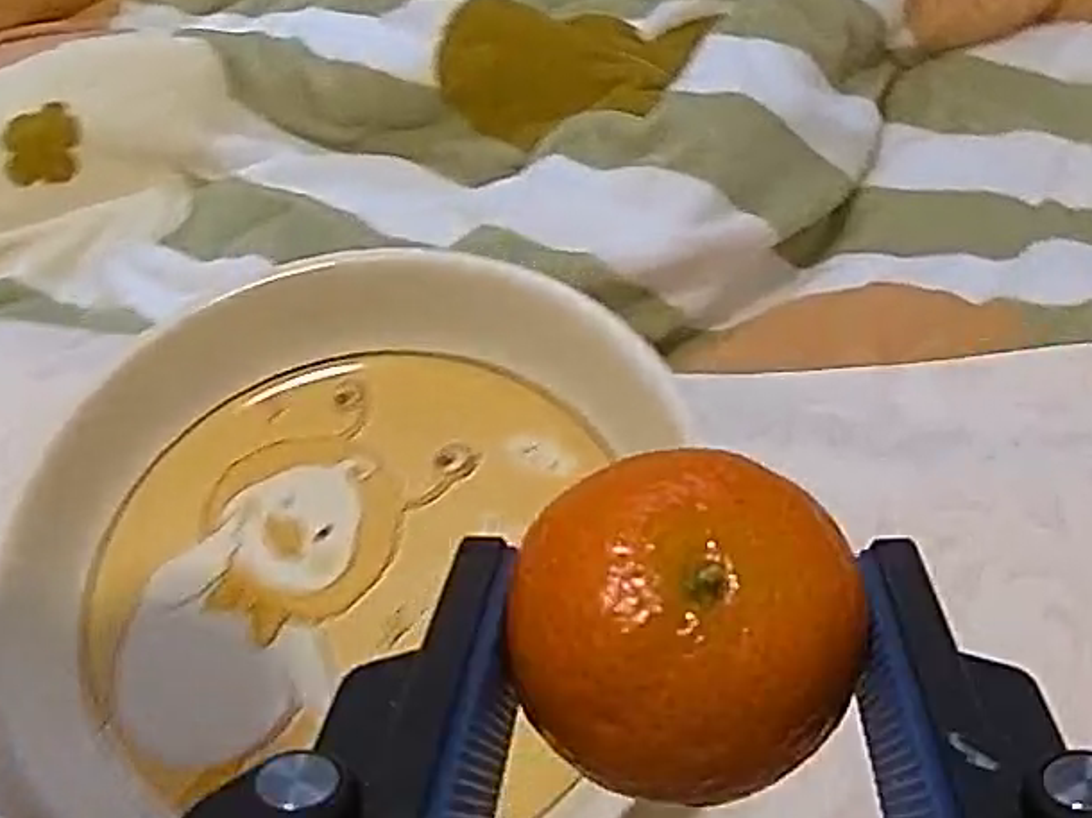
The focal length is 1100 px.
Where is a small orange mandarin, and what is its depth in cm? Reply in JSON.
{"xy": [684, 625], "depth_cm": 9.6}
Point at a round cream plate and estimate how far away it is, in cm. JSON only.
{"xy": [627, 374], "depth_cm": 29.4}
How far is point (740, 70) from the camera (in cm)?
63.7
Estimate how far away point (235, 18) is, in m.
0.79
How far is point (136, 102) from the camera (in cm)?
69.2
